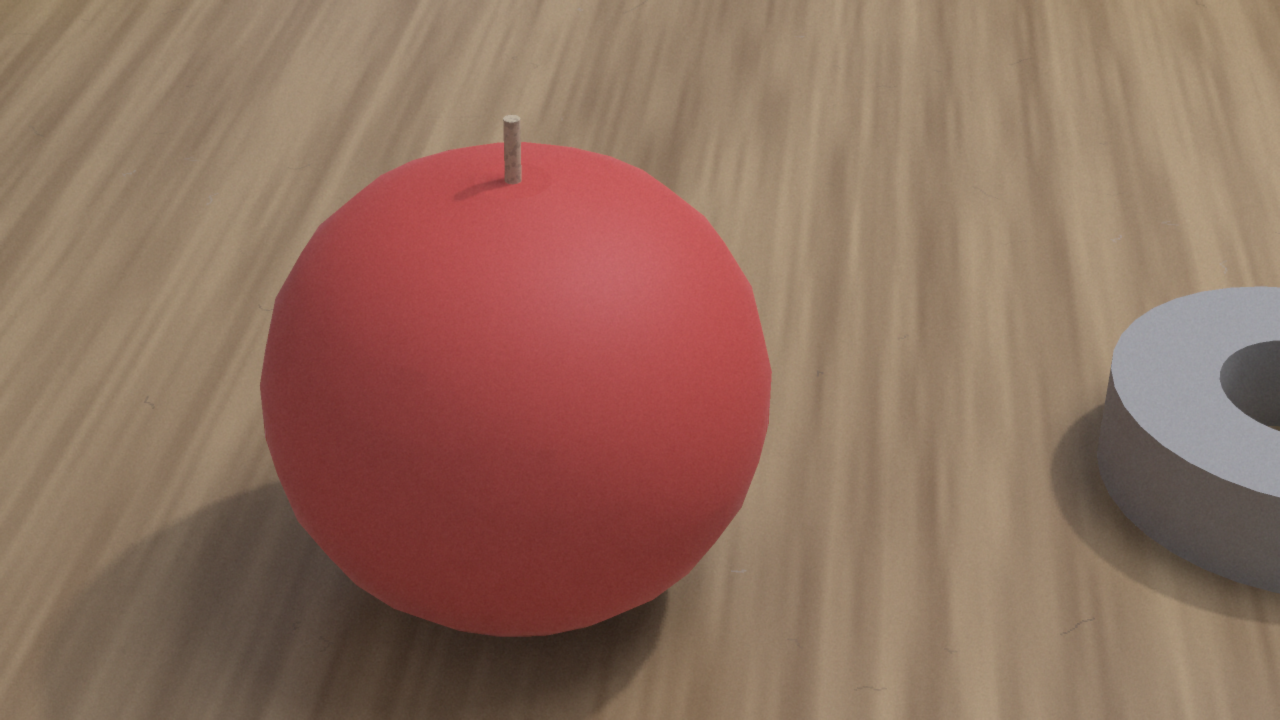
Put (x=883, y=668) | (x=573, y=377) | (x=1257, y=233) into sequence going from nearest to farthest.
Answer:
(x=573, y=377), (x=883, y=668), (x=1257, y=233)

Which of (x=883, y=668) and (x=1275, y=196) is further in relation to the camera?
(x=1275, y=196)

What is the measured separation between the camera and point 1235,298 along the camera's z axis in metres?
0.388

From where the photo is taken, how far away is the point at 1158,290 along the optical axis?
1.399ft

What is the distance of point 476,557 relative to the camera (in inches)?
11.65

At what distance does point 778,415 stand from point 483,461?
10.9 centimetres

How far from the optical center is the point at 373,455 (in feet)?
0.964

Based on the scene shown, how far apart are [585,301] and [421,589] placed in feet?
0.164

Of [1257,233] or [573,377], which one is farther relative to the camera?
[1257,233]

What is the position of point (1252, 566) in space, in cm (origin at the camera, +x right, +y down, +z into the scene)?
(10.2, 3.4, 34.4)

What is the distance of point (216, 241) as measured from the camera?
17.25 inches

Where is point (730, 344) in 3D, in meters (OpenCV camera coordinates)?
(0.013, -0.002, 0.306)

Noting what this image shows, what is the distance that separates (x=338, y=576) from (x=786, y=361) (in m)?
0.104

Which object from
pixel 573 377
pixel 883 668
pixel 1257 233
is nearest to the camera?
pixel 573 377

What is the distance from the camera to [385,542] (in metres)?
0.300

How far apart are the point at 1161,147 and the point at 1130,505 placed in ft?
0.480

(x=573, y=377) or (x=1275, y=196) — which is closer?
(x=573, y=377)

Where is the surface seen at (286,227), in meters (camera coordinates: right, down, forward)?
(-0.076, -0.028, 0.444)

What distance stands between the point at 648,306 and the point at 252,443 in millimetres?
110

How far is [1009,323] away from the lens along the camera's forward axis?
415 millimetres

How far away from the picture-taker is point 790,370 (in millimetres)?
400

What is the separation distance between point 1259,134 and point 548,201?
0.245 meters

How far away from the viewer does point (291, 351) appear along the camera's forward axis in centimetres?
30.4
